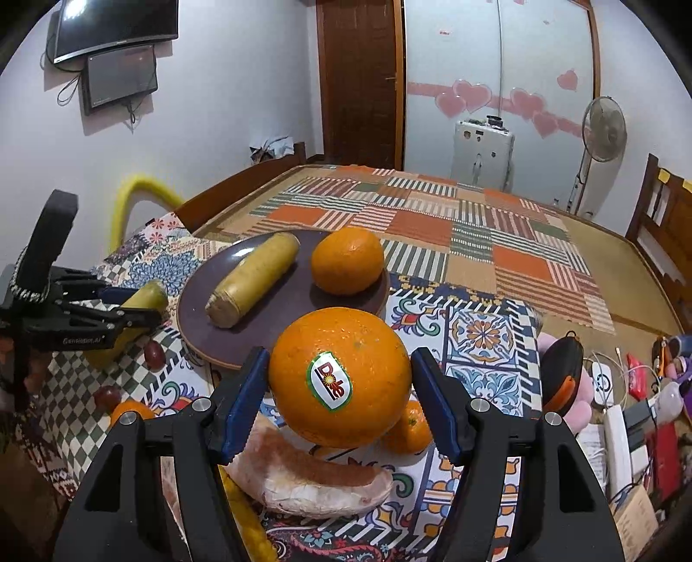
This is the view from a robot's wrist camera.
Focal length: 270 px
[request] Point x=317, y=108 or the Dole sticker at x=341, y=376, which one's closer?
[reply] Dole sticker at x=341, y=376
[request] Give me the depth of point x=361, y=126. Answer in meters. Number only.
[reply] 2.306
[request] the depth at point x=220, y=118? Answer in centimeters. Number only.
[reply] 135.5
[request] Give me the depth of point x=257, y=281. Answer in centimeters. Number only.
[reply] 21.1
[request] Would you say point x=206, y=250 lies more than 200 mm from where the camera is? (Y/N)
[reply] Y.
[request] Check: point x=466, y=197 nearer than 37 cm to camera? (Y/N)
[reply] N.
